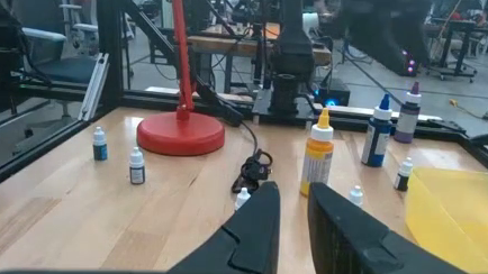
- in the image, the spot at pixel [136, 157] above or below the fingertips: above
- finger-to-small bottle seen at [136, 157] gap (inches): 16.5
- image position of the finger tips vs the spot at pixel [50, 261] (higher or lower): higher
